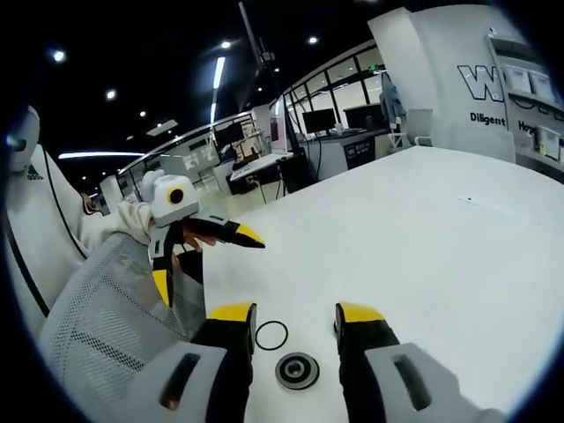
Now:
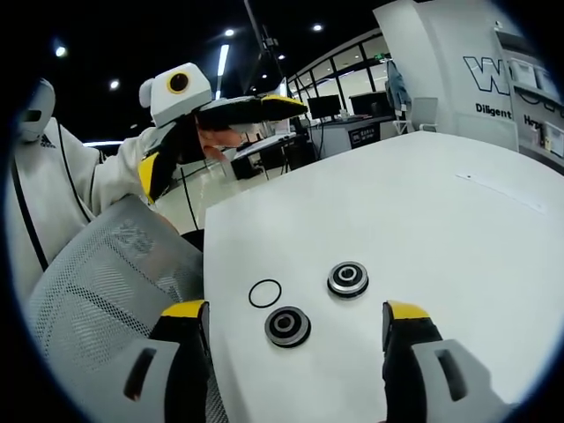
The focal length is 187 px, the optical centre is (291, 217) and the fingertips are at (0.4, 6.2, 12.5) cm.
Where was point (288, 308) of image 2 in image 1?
[297, 354]
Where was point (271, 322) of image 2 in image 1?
[282, 368]
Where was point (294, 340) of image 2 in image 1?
[304, 384]
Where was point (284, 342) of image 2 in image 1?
[295, 386]
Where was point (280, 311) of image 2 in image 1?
[289, 357]
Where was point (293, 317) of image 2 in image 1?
[303, 363]
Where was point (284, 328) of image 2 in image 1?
[294, 374]
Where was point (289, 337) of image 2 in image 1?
[300, 381]
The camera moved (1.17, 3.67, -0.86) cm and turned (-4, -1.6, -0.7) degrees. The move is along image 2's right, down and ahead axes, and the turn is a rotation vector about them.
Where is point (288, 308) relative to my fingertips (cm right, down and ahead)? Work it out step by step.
In image 1: (297, 354)
Lens distortion: too large to triangulate
Estimated depth ≈ 16.5 cm
Right of the camera ≈ -0.3 cm
Down from the camera ≈ 8.9 cm
Offset = (right, down, depth) - fingertips = (-0.3, 8.9, 16.5) - (0.4, 6.2, 12.5) = (-0.7, 2.7, 4.0) cm
Would closing now pinch that exact spot? no
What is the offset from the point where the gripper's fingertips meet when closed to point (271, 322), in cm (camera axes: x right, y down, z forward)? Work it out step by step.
In image 1: (282, 368)
Lens distortion: too large to triangulate
Estimated depth ≈ 15.4 cm
Right of the camera ≈ -1.9 cm
Down from the camera ≈ 9.9 cm
Offset = (right, down, depth) - fingertips = (-1.9, 9.9, 15.4) - (0.4, 6.2, 12.5) = (-2.3, 3.7, 2.9) cm
Would closing now pinch that exact spot? no
